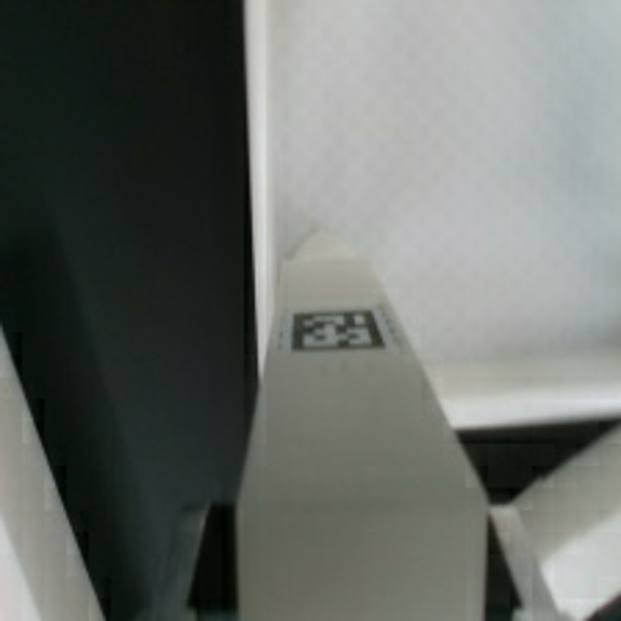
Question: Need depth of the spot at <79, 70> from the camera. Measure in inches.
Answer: The spot at <79, 70> sits 6.9 inches from the camera.

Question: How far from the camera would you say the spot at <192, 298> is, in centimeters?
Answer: The distance from the camera to the spot at <192, 298> is 18.8 centimeters.

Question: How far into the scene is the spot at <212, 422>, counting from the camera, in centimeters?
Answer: Relative to the camera, the spot at <212, 422> sits at a depth of 19.5 centimeters.

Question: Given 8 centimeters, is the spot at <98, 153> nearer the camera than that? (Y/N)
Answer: N

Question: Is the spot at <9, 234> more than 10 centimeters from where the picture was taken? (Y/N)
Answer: Y

